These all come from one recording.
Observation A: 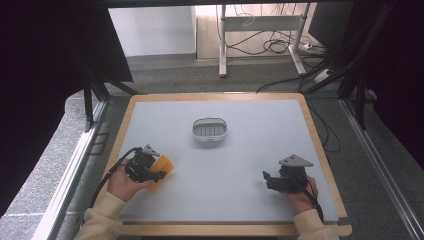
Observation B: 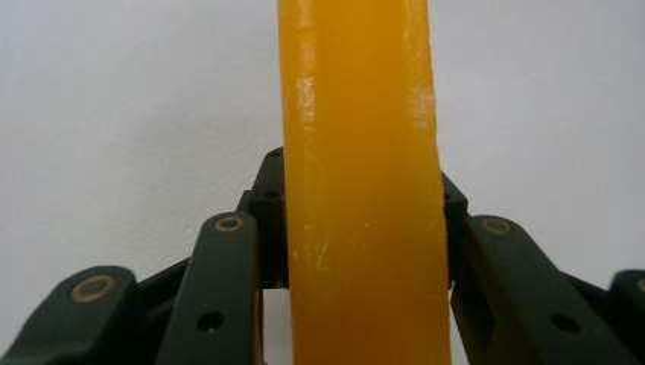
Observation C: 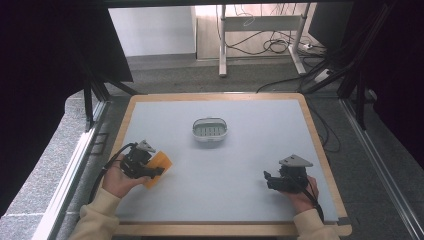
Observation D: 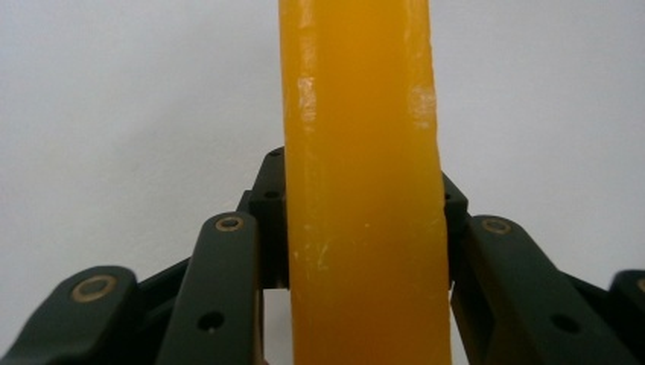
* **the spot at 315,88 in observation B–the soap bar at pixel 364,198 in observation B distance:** 1.1 inches
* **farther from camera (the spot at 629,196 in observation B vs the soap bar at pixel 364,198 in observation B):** the spot at 629,196 in observation B
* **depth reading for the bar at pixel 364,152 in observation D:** 2.9 inches
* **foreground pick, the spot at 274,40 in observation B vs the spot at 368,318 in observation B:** the spot at 368,318 in observation B
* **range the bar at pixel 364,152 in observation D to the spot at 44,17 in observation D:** 8.7 inches
